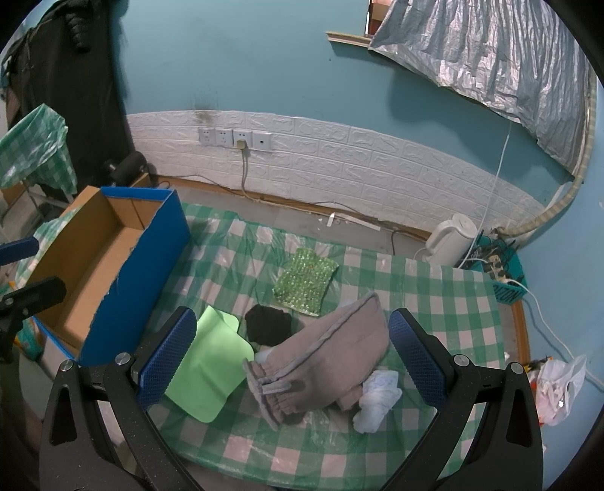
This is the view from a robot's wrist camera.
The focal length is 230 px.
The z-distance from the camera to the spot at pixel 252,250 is 40.2 cm.
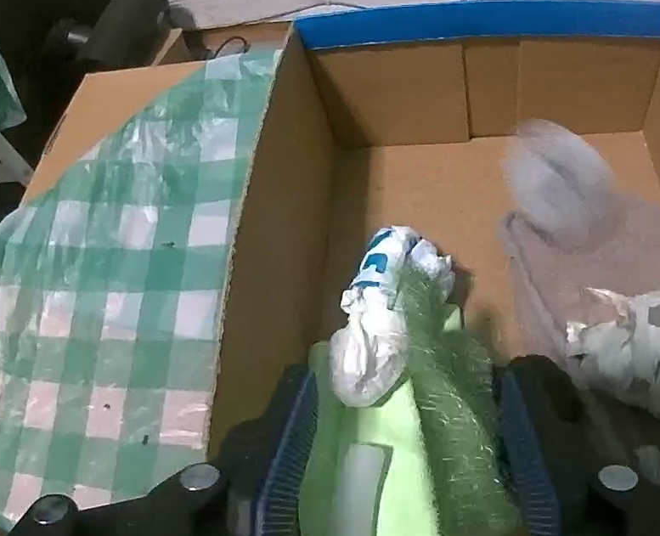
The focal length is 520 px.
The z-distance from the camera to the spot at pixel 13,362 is 33.7 cm.
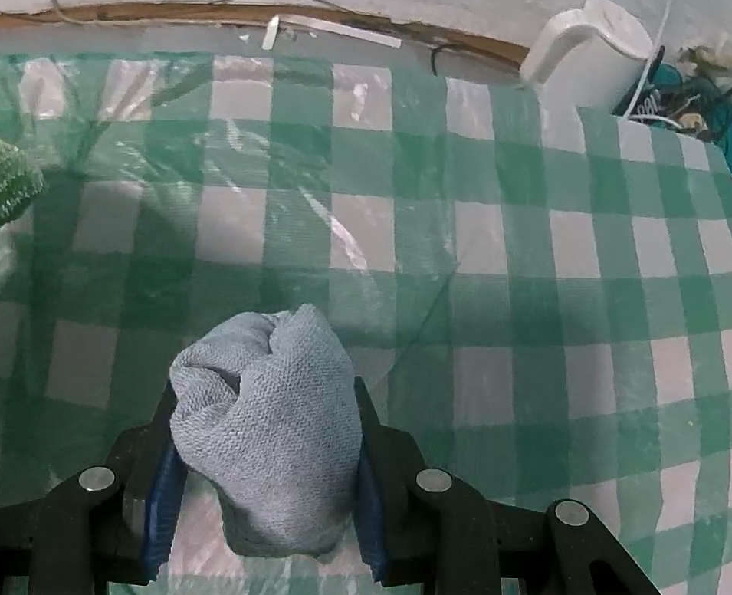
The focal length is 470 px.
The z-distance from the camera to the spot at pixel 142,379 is 17.8 cm.
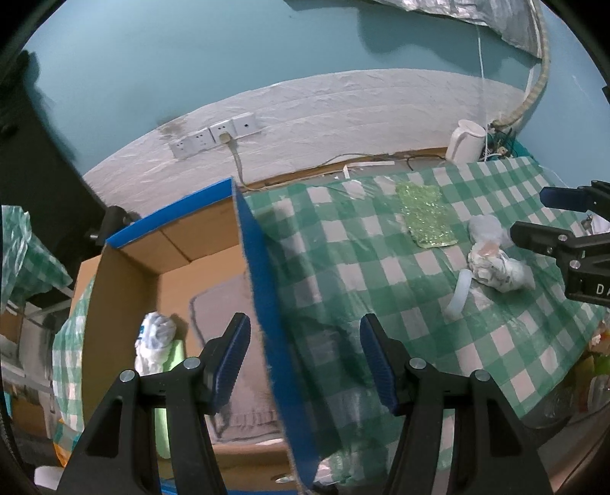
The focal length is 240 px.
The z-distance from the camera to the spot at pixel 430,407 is 5.1 cm.
